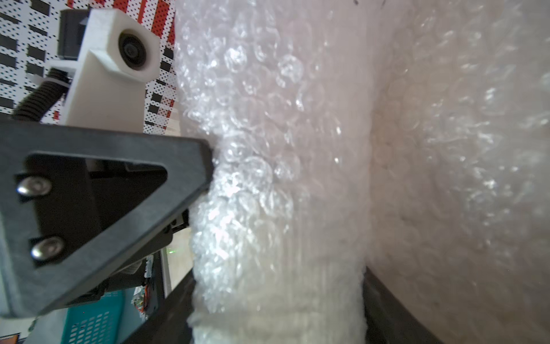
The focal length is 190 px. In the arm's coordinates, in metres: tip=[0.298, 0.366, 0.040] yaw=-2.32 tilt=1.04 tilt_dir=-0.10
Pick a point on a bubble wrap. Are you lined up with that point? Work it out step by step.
Bubble wrap: pixel (291, 70)
Where the gripper would land if lowered vertically: (314, 270)
Offset right in the picture ≈ 0.044 m (as if seen from straight overhead; perspective puts the point's pixel left of the landing spot)
Offset up in the picture ≈ 0.064 m
Picture right, in the arm's axes = (cos(yaw), sin(yaw)) = (cos(-2.32), sin(-2.32)) = (-0.681, -0.732)
Picture up, in the arm's axes = (-sin(yaw), cos(yaw)) = (0.732, -0.681)
Move = offset right × picture right + offset up × picture up = 0.044 × (-0.681, -0.732) + 0.064 × (0.732, -0.681) = (0.017, -0.076) m
Goal = tip + move = (0.298, 0.366) + (0.017, -0.076) = (0.315, 0.290) m
Distance to move = √(0.017² + (-0.076)²) = 0.078 m
Lined up (within 0.02 m)? 0.078 ≥ 0.02, so no
